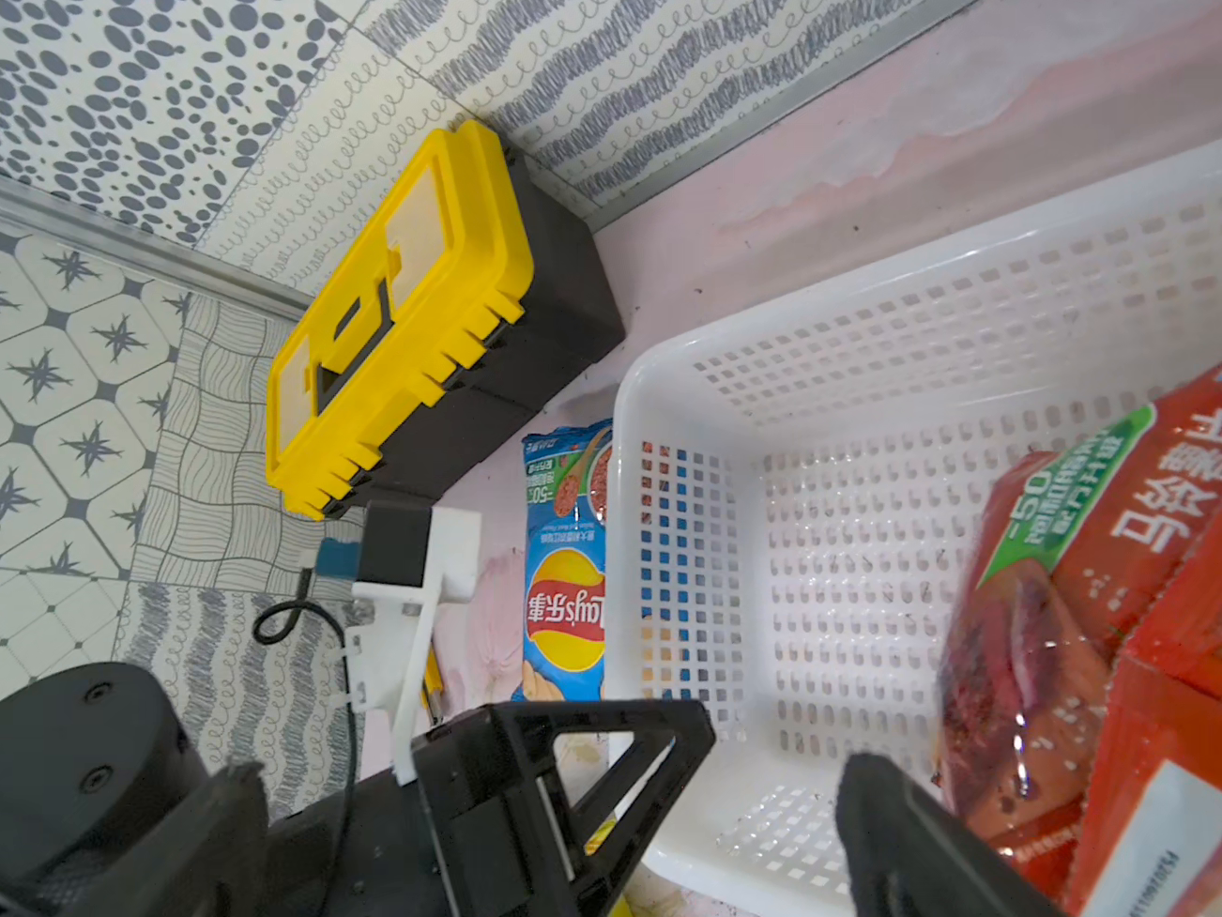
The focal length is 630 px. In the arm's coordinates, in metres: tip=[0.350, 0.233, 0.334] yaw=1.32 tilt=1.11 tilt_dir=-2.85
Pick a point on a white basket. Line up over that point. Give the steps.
White basket: pixel (819, 429)
Spot straight below the gripper: (1039, 755)
Gap right in the image ≈ -0.069 m
Gap up in the image ≈ 0.174 m
Image right, in the arm's axes = (cos(yaw), sin(yaw)) = (cos(1.32), sin(1.32)) = (0.248, 0.969)
Image up, in the arm's axes = (-sin(yaw), cos(yaw)) = (-0.969, 0.248)
Move = gap right * image right + gap up * image up = -0.069 * (0.248, 0.969) + 0.174 * (-0.969, 0.248) = (-0.186, -0.024) m
Goal = tip + move = (0.350, 0.233) + (-0.186, -0.024) = (0.164, 0.209) m
Distance to move = sqrt((-0.186)^2 + (-0.024)^2) = 0.188 m
Lined up to begin with (within 0.02 m)? 0.188 >= 0.02, so no
